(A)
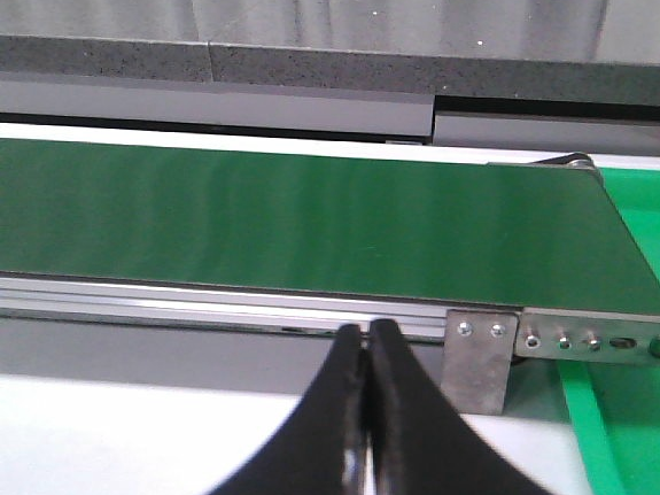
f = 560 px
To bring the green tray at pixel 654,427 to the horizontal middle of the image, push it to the left.
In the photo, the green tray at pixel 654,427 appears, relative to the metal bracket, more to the right.
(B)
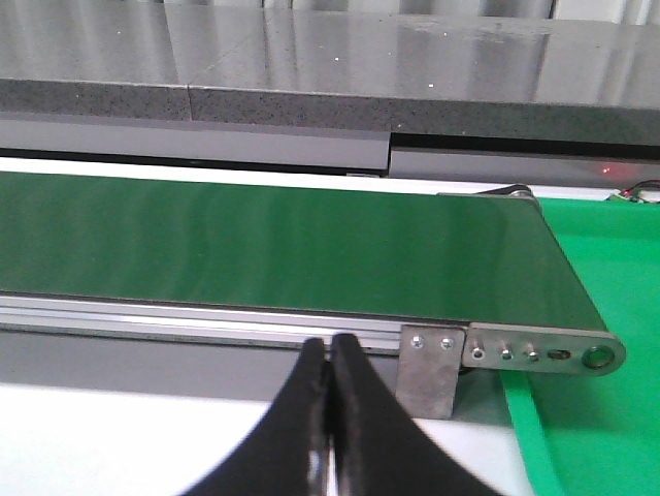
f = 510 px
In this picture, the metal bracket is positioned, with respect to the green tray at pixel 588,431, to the left.
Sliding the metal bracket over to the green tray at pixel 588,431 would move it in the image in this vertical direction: down.
